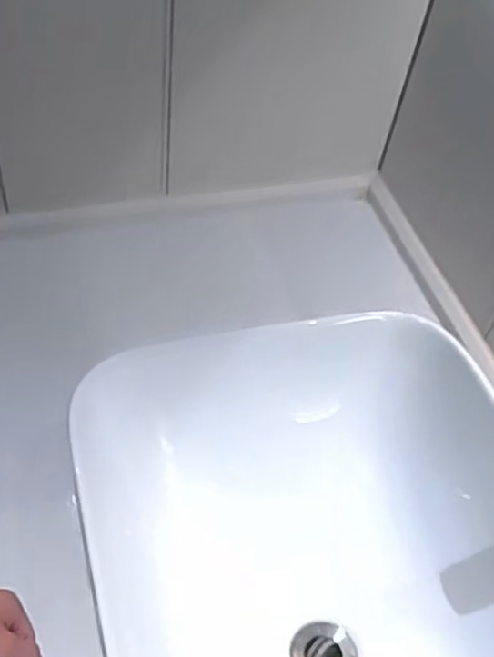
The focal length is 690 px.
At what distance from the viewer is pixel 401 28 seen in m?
0.939

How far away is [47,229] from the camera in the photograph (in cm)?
85.6

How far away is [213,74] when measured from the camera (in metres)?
1.027

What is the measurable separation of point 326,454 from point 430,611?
16.8 centimetres

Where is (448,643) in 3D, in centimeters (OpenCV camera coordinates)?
(17.7, 27.7, 58.4)

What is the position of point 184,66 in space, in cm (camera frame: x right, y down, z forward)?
(-9.0, -35.6, 103.5)

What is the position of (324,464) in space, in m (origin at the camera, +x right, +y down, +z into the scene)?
(0.072, 0.129, 0.641)

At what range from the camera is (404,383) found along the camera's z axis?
64.0cm

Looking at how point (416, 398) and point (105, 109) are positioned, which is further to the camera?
point (105, 109)

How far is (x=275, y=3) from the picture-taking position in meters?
0.901

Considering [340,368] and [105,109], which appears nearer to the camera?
[340,368]

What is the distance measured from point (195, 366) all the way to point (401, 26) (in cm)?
55.9

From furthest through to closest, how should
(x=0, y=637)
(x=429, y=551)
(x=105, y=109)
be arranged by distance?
(x=105, y=109)
(x=429, y=551)
(x=0, y=637)

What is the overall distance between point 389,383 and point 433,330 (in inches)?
2.35

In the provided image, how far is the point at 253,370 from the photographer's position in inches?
24.75

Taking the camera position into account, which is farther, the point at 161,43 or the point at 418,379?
the point at 161,43

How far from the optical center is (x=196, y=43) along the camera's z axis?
99.2 centimetres

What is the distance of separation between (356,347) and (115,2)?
59.6 centimetres

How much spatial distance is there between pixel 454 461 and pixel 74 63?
32.10 inches

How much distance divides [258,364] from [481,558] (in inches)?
10.18

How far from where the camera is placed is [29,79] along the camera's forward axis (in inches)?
45.09

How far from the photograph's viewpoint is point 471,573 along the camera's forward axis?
59.8 centimetres

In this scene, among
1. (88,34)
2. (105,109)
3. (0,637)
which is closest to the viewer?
(0,637)
